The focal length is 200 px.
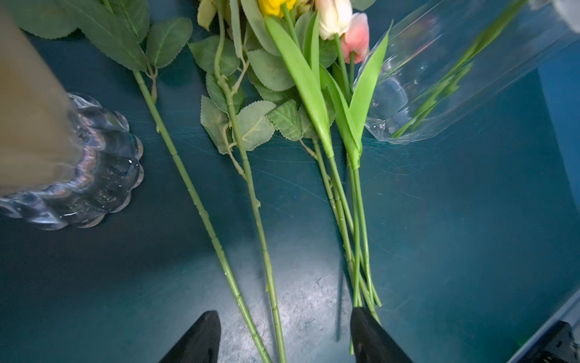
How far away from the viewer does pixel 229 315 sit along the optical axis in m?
0.171

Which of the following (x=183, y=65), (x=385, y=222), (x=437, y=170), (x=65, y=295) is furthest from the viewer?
(x=437, y=170)

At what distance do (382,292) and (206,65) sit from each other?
270mm

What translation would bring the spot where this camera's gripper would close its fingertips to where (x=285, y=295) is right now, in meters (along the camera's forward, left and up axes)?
(0.092, 0.001, -0.037)

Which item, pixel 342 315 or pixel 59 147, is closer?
pixel 59 147

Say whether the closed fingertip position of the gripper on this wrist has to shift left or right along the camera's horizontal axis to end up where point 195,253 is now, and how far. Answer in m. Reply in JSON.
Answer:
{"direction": "left", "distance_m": 0.074}

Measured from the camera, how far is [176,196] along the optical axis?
16.4 cm

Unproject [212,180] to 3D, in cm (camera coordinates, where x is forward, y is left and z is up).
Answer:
(17.3, 6.3, 1.0)

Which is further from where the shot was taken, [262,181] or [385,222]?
[385,222]

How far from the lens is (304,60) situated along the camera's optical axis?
166mm

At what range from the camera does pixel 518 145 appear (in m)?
0.321

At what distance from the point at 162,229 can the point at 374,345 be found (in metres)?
0.157

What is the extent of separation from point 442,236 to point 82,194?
1.160ft

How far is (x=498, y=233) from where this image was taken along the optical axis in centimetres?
29.3

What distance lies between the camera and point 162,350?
155mm

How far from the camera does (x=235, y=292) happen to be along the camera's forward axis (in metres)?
0.168

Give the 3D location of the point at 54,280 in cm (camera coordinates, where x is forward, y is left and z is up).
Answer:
(13.7, 15.8, -5.5)

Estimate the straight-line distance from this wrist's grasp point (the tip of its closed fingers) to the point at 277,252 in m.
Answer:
0.093

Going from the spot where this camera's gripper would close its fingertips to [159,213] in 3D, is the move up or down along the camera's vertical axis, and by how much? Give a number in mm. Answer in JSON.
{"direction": "up", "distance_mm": 35}

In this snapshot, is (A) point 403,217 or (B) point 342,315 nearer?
(B) point 342,315

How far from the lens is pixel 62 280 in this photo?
139mm

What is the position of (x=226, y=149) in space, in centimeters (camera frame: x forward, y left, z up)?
(17.5, 5.2, 3.5)

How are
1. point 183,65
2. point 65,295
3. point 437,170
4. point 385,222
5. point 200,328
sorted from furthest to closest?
point 437,170 → point 385,222 → point 183,65 → point 65,295 → point 200,328

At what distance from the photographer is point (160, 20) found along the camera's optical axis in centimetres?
16.8

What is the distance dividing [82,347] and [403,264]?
0.293 m

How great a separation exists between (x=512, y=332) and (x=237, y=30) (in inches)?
19.40

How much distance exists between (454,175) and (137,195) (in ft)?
1.175
